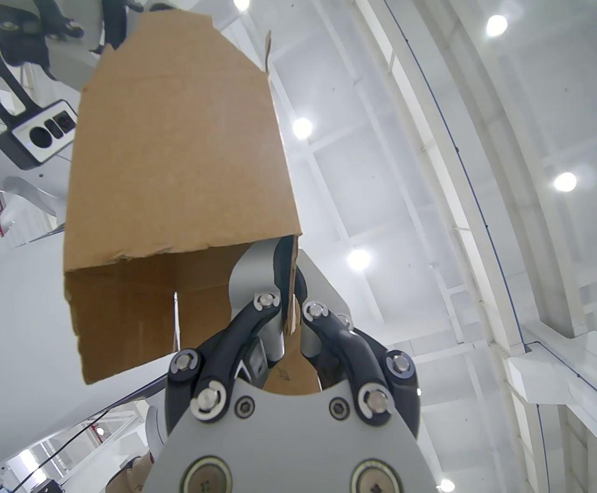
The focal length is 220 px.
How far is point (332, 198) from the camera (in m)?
4.885
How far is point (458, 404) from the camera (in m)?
4.377
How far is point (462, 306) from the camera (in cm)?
446.1
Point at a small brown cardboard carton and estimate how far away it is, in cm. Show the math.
Location: (179, 172)
Edges: (67, 209), (285, 161)
Size in the image = sqrt((285 - 67)^2 + (209 - 161)^2) = 223 px
Actual size ≈ 9.7 cm
Distance from the camera = focal length * actual size / size in the image = 220 * 9.7 / 223 = 9.6 cm
